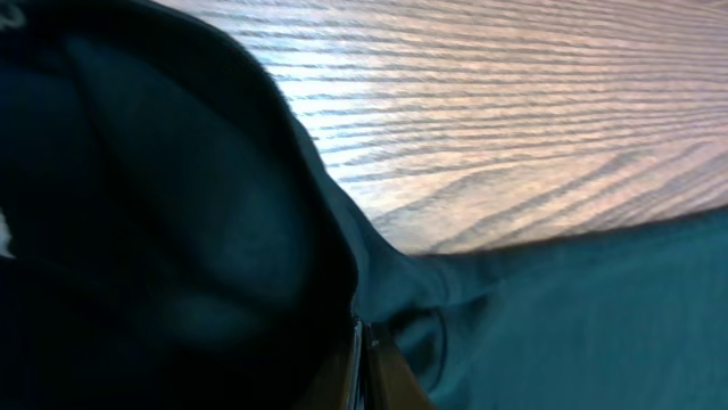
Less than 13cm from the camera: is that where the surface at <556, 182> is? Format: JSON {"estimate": false}
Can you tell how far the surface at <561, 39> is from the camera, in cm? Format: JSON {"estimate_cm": 16.3}
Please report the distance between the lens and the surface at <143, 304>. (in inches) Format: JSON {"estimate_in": 3.9}
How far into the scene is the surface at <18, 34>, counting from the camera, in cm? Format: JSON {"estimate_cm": 8.3}
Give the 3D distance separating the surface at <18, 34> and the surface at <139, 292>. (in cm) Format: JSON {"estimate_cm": 6.6}
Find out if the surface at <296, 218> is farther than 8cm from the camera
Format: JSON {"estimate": true}
